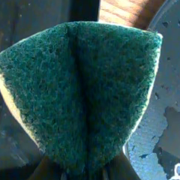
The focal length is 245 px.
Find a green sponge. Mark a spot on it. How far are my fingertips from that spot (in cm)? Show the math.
Where the fingertips would meet: at (81, 142), depth ≈ 9.5 cm
Green sponge: at (78, 97), depth ≈ 8.3 cm
Ahead = object depth - fingertip depth = 8.3 - 9.5 = -1.2 cm
Right of the fingertips ≈ -0.1 cm
Down from the fingertips ≈ -2.0 cm
Total distance = √(ahead² + right² + down²) = √((-1.2)² + (-0.1)² + (-2.0)²) = 2.3 cm
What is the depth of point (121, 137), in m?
0.076
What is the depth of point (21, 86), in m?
0.076
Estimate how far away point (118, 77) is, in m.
0.080
